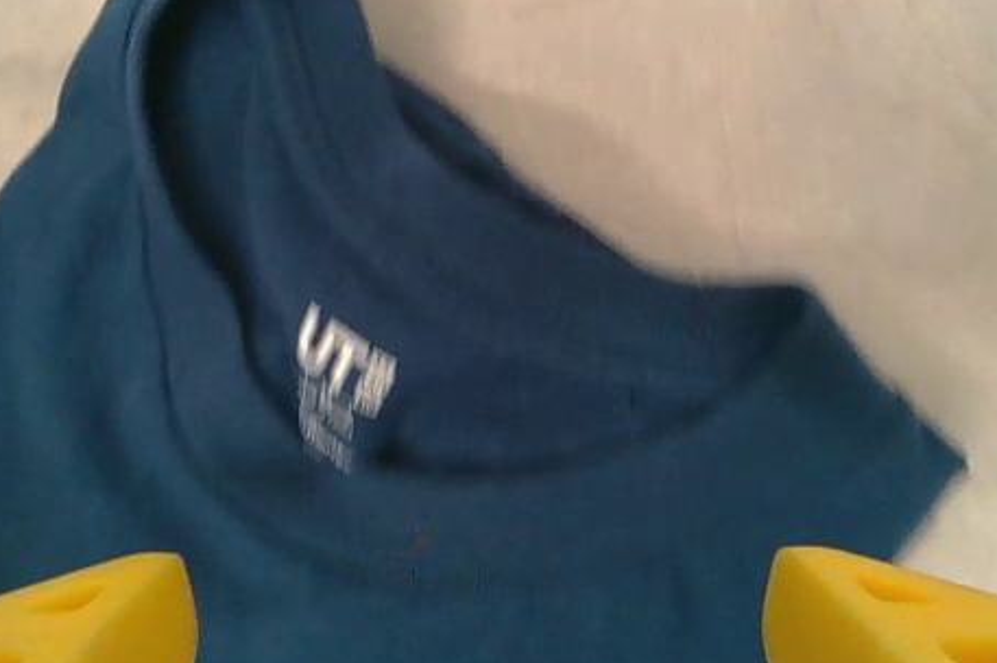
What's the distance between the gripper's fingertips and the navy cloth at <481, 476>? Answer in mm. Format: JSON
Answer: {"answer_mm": 90}
